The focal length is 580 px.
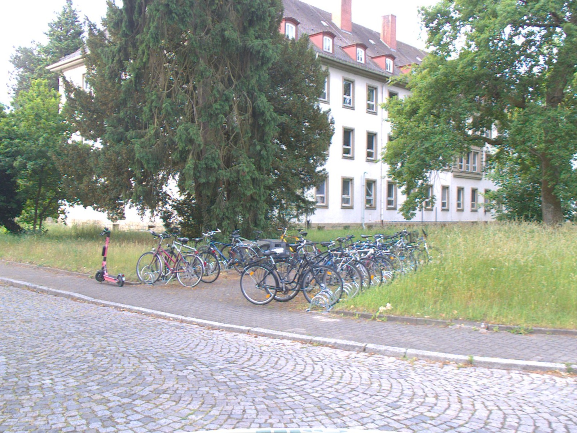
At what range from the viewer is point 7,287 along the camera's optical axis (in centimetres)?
1355

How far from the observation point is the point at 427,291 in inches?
377

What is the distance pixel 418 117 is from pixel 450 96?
435 cm

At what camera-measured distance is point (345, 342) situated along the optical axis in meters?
7.60

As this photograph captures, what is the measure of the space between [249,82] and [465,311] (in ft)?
39.0

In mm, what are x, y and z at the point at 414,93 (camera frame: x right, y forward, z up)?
(6539, 30377, 6098)

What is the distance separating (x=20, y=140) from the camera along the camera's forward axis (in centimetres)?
2429

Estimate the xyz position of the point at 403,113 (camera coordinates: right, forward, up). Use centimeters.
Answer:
(600, 3061, 513)

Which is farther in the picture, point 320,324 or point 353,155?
point 353,155

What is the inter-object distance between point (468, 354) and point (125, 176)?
14.2 meters

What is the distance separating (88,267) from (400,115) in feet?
66.1

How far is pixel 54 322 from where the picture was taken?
8558 millimetres

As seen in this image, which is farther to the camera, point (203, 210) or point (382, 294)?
point (203, 210)

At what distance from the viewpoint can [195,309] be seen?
9.98 metres

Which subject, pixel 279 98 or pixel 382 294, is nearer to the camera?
pixel 382 294

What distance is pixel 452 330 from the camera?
8.32 metres

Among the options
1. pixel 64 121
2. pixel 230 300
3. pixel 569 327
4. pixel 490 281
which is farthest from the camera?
pixel 64 121

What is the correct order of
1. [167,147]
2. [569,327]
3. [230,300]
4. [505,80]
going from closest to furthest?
[569,327], [230,300], [167,147], [505,80]

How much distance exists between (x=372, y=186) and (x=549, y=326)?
37.7 meters

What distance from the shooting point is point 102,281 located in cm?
1345

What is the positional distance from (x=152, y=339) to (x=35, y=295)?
590 centimetres

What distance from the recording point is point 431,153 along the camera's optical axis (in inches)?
1094

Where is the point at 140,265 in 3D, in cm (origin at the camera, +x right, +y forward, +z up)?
(-333, 1302, -105)
